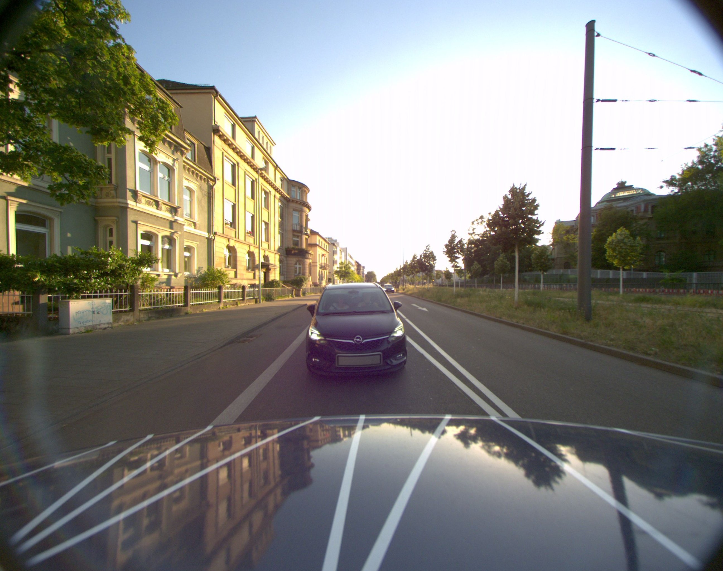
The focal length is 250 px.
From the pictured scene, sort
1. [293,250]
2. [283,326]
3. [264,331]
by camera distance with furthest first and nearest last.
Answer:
[293,250] > [283,326] > [264,331]

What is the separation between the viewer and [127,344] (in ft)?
22.8

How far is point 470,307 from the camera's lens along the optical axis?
14.0 m

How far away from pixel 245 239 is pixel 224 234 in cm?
347

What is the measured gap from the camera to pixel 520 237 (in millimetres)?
12464

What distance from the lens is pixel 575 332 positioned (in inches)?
256

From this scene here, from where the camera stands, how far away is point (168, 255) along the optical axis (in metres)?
14.3

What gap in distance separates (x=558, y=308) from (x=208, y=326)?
554 inches

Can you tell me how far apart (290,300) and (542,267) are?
30.1 metres

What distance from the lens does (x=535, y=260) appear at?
104 feet

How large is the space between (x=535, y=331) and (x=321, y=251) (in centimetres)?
5348

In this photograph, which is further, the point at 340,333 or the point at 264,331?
the point at 264,331

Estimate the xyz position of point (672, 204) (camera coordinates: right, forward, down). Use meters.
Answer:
(57.56, 47.21, -15.58)

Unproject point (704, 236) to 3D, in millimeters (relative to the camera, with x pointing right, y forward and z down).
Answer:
(72817, 54183, -11092)

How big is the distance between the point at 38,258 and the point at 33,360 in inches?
333

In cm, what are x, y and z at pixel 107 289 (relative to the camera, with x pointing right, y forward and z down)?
(-863, 857, 5)

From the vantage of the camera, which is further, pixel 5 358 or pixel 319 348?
pixel 5 358

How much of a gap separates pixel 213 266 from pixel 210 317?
30.1 ft

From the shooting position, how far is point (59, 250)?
1009 centimetres

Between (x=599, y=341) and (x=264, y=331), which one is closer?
(x=599, y=341)

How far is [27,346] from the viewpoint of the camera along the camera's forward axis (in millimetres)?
6336

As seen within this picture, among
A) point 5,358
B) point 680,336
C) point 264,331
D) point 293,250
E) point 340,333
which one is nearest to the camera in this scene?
point 340,333

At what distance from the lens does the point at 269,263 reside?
98.4 ft
